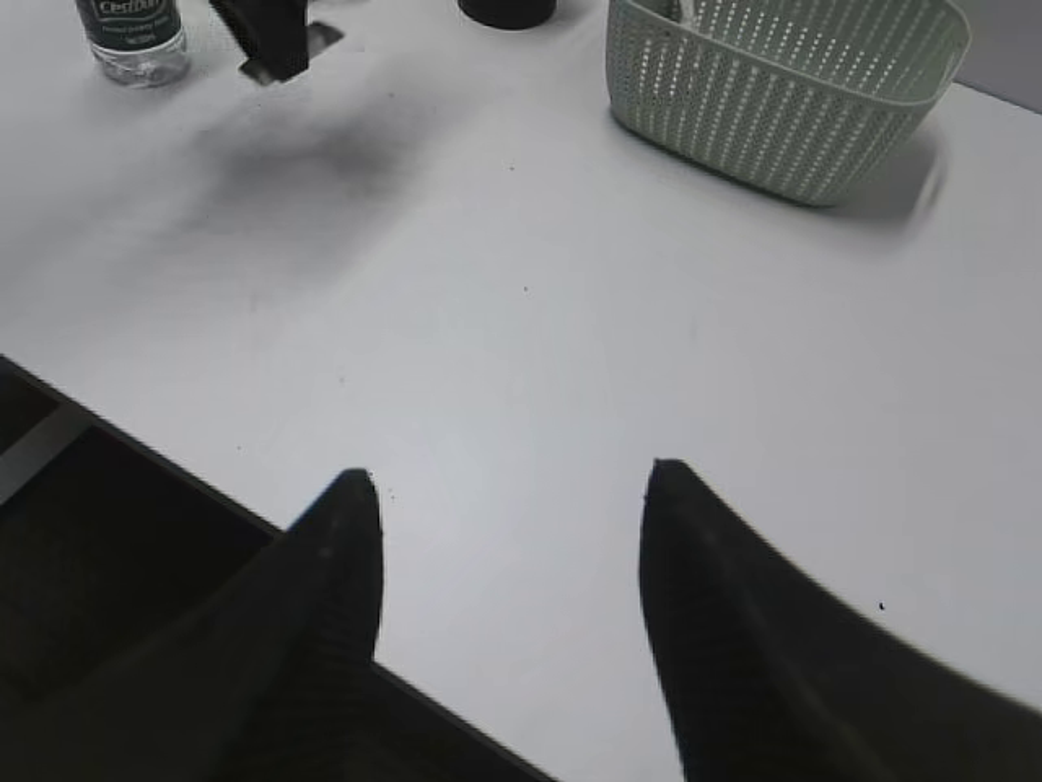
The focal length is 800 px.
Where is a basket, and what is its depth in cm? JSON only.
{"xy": [782, 83], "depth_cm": 44.1}
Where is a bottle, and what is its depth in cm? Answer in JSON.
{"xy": [132, 33], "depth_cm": 49.8}
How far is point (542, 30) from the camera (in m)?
0.601
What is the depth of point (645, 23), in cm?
46.8
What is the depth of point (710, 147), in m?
0.502
